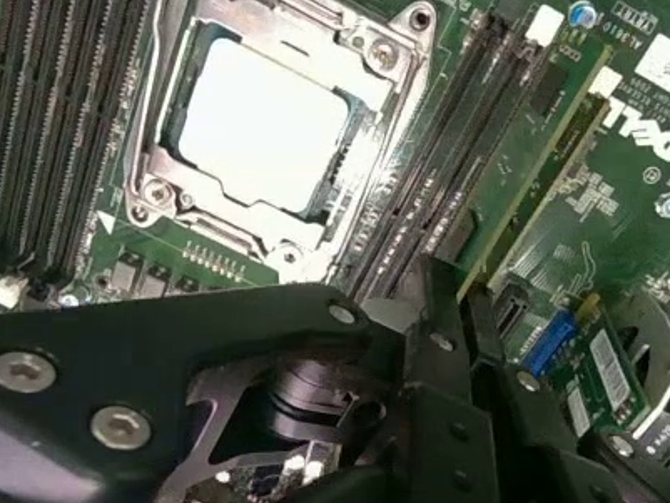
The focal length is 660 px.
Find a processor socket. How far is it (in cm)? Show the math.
Position in the image: (278, 97)
Endpoints: (145, 78), (390, 152)
Span in pixels = √((390 - 145)² + (152 - 78)²) = 256 px
True span ≈ 7.5 cm
Depth = focal length × true span / span in pixels = 660 × 7.5 / 256 = 19.3 cm
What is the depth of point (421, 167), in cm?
20.3
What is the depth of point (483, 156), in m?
0.20
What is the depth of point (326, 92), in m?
0.19
